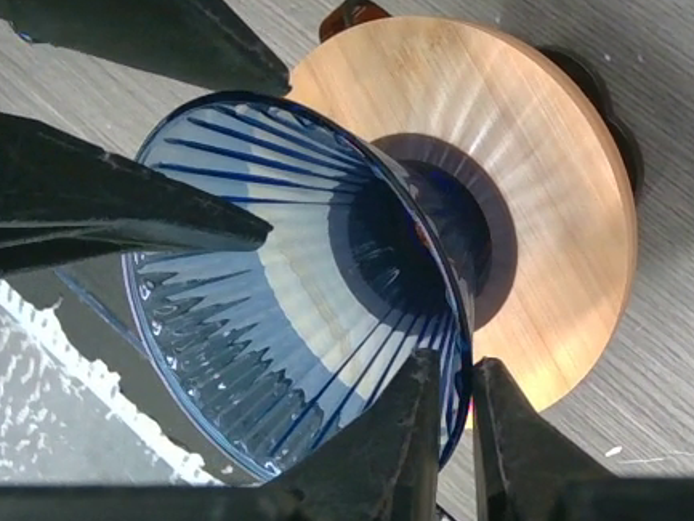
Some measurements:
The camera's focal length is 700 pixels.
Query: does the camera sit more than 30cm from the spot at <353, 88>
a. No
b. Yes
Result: a. No
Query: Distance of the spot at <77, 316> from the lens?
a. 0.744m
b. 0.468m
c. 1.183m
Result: b. 0.468m
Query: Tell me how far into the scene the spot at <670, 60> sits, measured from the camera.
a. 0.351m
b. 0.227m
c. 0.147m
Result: b. 0.227m
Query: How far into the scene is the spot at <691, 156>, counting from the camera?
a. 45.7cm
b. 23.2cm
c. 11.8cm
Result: b. 23.2cm
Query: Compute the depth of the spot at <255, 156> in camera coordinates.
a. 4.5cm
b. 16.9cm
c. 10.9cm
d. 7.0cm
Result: b. 16.9cm
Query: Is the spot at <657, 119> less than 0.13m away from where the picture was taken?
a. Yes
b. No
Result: b. No
